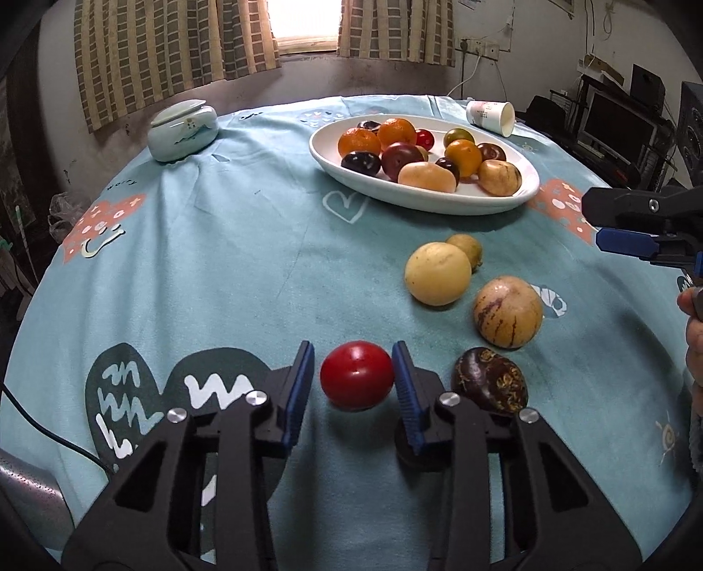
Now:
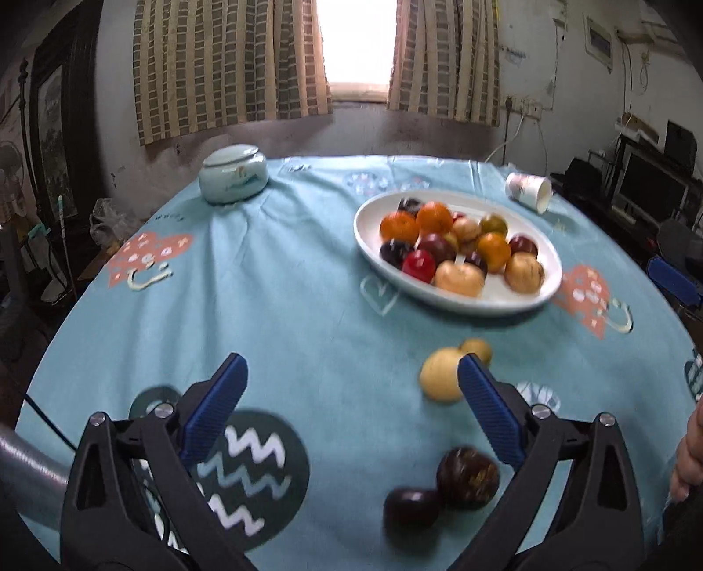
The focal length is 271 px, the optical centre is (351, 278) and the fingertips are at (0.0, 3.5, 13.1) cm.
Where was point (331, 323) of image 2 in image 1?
[294, 240]
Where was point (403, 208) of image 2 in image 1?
[361, 127]
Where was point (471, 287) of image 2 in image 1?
[445, 184]
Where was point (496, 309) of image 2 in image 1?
[477, 204]
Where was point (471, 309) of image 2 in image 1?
[449, 205]
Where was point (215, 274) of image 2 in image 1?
[166, 220]
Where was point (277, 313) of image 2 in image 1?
[234, 242]
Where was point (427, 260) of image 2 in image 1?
[393, 163]
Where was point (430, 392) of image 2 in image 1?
[421, 292]
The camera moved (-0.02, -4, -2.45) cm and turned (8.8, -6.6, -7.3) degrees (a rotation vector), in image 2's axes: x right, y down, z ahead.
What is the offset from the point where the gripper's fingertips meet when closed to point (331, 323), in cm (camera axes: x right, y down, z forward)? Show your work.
Same point in image 1: (294, 240)
Lens distortion: small
With the camera's turn undone = (294, 240) rotated by (-8.8, 6.6, 7.3) degrees = (329, 277)
Shift in y = 277 - 323 = -46 px
Pixels from centre = 277 - 278 = -1 px
Depth = (focal length * move down - pixels from centre * move ahead) / shift = (271 * (-4) - (-1) * (-2.45)) / (-46) = (-1084 - 2.45) / (-46) = -1086.45 / (-46) = 23.6 cm
Right of the camera = (x - centre x) * depth / focal length = (331 - 351) * 23.6 / 271 = -1.7 cm
Down from the camera = (y - centre y) * depth / focal length = (323 - 278) * 23.6 / 271 = 3.9 cm
Offset = (right, down, depth) - fingertips = (-1.7, 3.9, 23.6) - (0.0, 3.5, 13.1) = (-1.7, 0.4, 10.5) cm
Would closing now pinch that exact spot? no
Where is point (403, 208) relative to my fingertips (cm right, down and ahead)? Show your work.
Same point in image 1: (361, 127)
Lens distortion: too large to triangulate
Depth by eye ≈ 35.3 cm
Right of the camera ≈ 7.0 cm
Down from the camera ≈ -9.4 cm
Offset = (right, down, depth) - fingertips = (7.0, -9.4, 35.3) - (0.0, 3.5, 13.1) = (7.0, -12.9, 22.2) cm
Would closing now pinch that exact spot? no
